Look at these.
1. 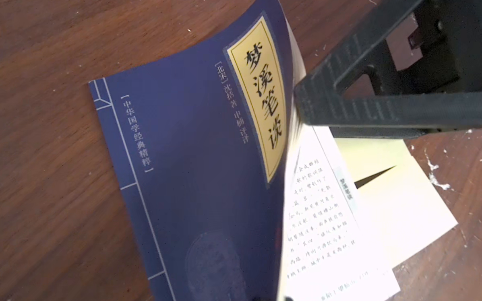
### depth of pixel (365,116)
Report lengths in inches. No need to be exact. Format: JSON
{"value_in": 4}

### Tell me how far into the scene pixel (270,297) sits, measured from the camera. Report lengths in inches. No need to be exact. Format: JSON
{"value_in": 3}

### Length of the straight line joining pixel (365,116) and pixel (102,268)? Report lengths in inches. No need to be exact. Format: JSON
{"value_in": 6}

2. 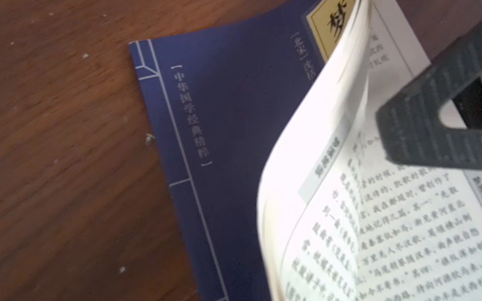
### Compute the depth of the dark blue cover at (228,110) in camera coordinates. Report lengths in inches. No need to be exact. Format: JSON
{"value_in": 7}

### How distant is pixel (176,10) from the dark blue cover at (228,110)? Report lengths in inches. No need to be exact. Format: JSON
{"value_in": 2}

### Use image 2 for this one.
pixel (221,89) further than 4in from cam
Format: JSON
{"value": true}

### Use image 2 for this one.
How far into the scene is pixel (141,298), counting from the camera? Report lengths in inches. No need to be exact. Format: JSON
{"value_in": 6}

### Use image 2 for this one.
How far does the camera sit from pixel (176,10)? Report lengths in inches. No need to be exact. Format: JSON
{"value_in": 7}

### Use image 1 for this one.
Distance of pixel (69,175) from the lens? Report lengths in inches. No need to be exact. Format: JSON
{"value_in": 7}

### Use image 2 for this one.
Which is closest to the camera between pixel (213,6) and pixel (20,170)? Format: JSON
{"value": "pixel (20,170)"}

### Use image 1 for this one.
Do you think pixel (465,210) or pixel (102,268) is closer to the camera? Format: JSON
{"value": "pixel (102,268)"}

